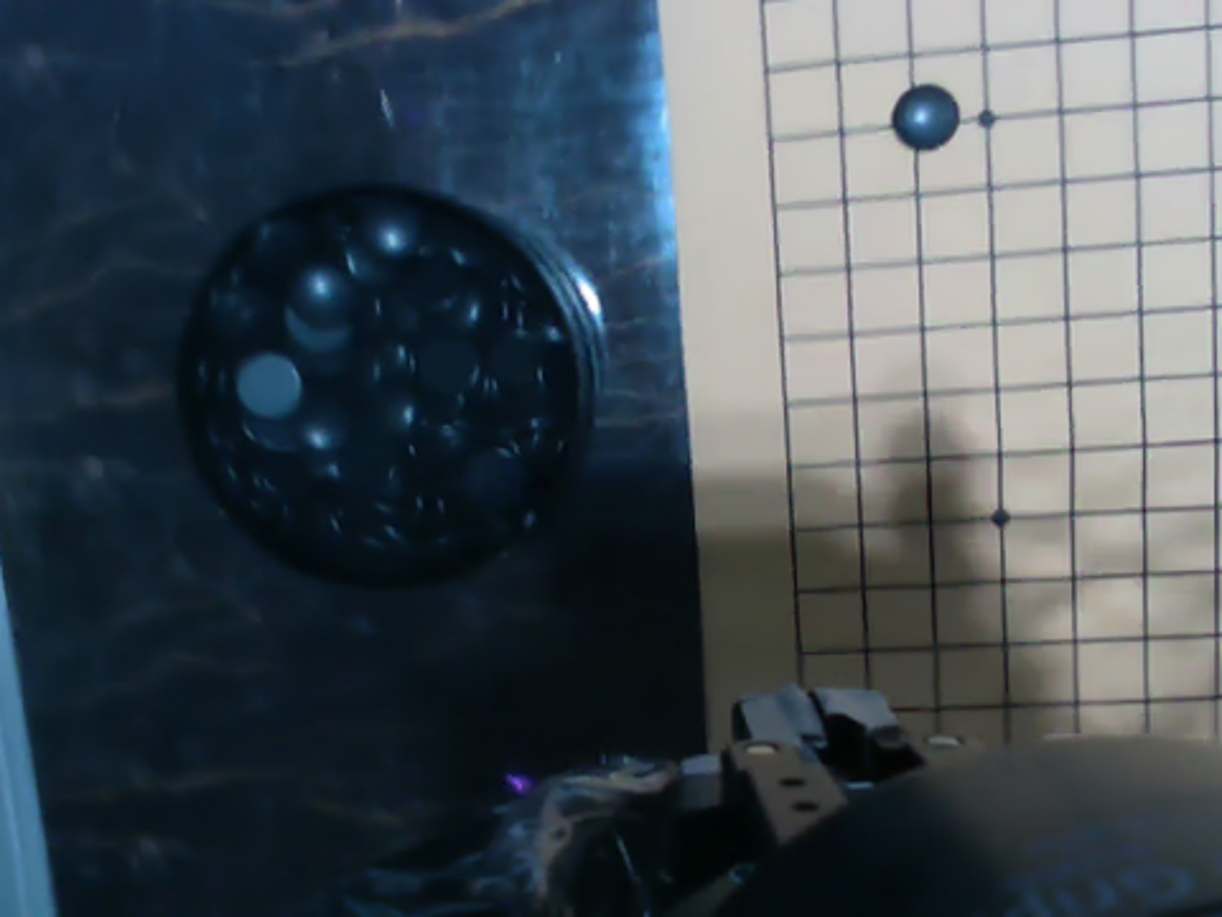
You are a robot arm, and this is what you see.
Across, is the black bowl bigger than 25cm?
No

